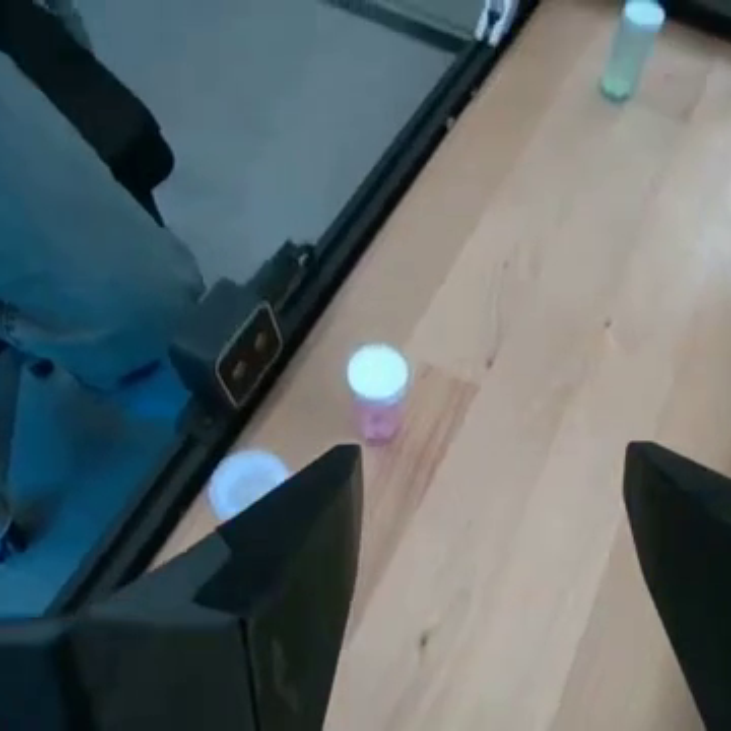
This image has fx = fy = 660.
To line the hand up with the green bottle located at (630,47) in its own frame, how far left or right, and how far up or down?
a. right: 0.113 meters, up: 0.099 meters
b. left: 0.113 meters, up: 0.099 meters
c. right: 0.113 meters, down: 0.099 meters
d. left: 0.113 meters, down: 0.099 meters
a.
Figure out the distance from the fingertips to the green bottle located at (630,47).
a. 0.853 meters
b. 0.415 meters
b.
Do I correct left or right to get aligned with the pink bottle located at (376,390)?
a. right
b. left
b.
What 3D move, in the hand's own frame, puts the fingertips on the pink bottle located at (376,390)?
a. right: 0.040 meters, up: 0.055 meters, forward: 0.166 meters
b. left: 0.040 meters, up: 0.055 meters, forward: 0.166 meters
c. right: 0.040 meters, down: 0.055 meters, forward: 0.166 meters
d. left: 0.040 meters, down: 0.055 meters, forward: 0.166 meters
d.
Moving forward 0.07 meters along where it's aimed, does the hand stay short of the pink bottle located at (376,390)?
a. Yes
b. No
a.
